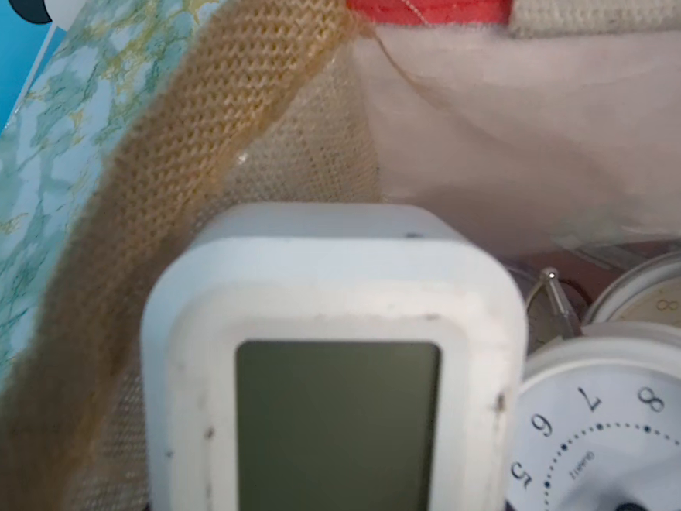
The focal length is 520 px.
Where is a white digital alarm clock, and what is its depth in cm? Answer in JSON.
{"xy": [331, 335], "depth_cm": 6.6}
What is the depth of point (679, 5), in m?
0.100
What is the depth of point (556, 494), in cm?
13.1
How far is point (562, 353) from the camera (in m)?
0.123
